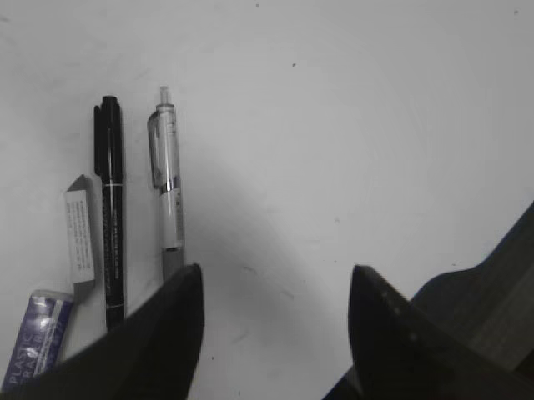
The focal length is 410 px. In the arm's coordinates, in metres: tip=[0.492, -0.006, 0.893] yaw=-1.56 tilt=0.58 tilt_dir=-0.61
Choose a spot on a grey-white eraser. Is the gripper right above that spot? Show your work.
Grey-white eraser: at (80, 237)
Going straight down, the gripper lands at: (193, 257)
Offset right in the image ≈ -0.060 m
Offset up in the image ≈ 0.013 m
Image right, in the arm's axes = (cos(yaw), sin(yaw)) = (cos(-1.56), sin(-1.56)) = (0.011, -1.000)
Image up, in the arm's axes = (-sin(yaw), cos(yaw)) = (1.000, 0.011)
Move = offset right × image right + offset up × image up = -0.060 × (0.011, -1.000) + 0.013 × (1.000, 0.011) = (0.012, 0.060) m
Goal = tip + move = (0.492, -0.006) + (0.012, 0.060) = (0.504, 0.054) m
Distance to move = √(0.012² + 0.060²) = 0.061 m
Lined up (within 0.02 m)? 0.061 ≥ 0.02, so no
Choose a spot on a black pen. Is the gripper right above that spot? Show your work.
Black pen: at (111, 209)
Going straight down, the gripper lands at: (193, 257)
Offset right in the image ≈ -0.046 m
Offset up in the image ≈ 0.026 m
Image right, in the arm's axes = (cos(yaw), sin(yaw)) = (cos(-1.56), sin(-1.56)) = (0.011, -1.000)
Image up, in the arm's axes = (-sin(yaw), cos(yaw)) = (1.000, 0.011)
Move = offset right × image right + offset up × image up = -0.046 × (0.011, -1.000) + 0.026 × (1.000, 0.011) = (0.025, 0.046) m
Goal = tip + move = (0.492, -0.006) + (0.025, 0.046) = (0.517, 0.040) m
Distance to move = √(0.025² + 0.046²) = 0.052 m
Lined up (within 0.02 m)? 0.052 ≥ 0.02, so no
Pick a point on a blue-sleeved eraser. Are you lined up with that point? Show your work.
Blue-sleeved eraser: at (37, 337)
Going straight down, the gripper lands at: (193, 257)
Offset right in the image ≈ -0.076 m
Offset up in the image ≈ -0.035 m
Image right, in the arm's axes = (cos(yaw), sin(yaw)) = (cos(-1.56), sin(-1.56)) = (0.011, -1.000)
Image up, in the arm's axes = (-sin(yaw), cos(yaw)) = (1.000, 0.011)
Move = offset right × image right + offset up × image up = -0.076 × (0.011, -1.000) + (-0.035) × (1.000, 0.011) = (-0.036, 0.076) m
Goal = tip + move = (0.492, -0.006) + (-0.036, 0.076) = (0.456, 0.070) m
Distance to move = √((-0.036)² + 0.076²) = 0.084 m
Lined up (within 0.02 m)? 0.084 ≥ 0.02, so no
